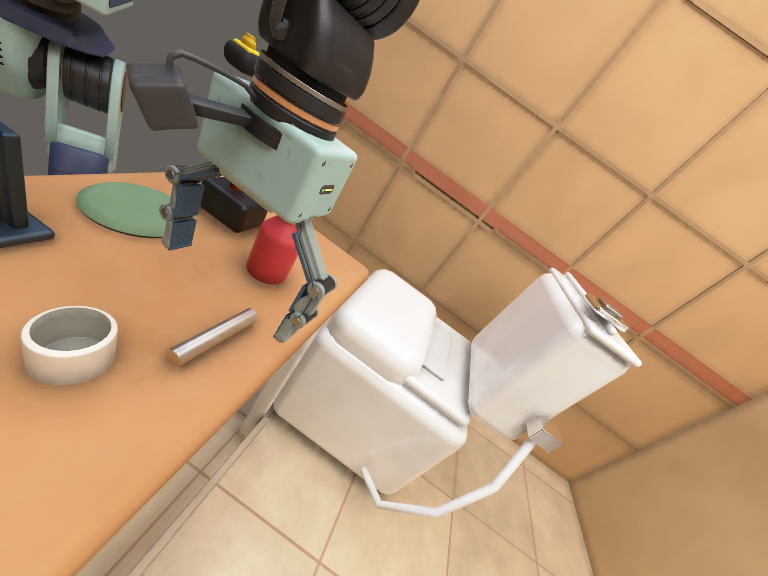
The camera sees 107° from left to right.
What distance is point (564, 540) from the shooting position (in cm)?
140.9

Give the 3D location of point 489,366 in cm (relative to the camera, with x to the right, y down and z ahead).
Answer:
(33.0, 24.6, 89.8)

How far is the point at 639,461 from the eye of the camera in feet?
4.882

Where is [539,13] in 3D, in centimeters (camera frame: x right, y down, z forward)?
(54.7, -96.5, 100.9)

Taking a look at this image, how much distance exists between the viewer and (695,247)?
1129 mm

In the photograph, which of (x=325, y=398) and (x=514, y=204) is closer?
(x=325, y=398)

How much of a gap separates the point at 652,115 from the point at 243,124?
143.4 centimetres

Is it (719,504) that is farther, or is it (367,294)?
(719,504)

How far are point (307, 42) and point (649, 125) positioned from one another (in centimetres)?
140.2

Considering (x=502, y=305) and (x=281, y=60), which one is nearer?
(x=281, y=60)

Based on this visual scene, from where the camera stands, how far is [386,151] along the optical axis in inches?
52.54

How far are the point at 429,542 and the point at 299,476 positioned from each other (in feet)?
1.811

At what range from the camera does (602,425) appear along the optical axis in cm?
152.7

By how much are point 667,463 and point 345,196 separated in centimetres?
204.4

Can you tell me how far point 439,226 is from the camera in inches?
54.84

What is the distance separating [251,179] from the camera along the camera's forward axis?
0.208 metres

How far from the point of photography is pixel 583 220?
3.957 ft

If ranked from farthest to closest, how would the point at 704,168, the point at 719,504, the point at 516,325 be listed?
1. the point at 719,504
2. the point at 704,168
3. the point at 516,325

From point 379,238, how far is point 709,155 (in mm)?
1293

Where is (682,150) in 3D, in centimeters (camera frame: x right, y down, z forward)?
(107.5, -49.5, 103.4)

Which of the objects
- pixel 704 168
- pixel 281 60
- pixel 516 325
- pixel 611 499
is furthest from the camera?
pixel 611 499

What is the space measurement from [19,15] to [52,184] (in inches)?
14.31

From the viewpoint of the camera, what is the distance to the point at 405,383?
86.2 cm
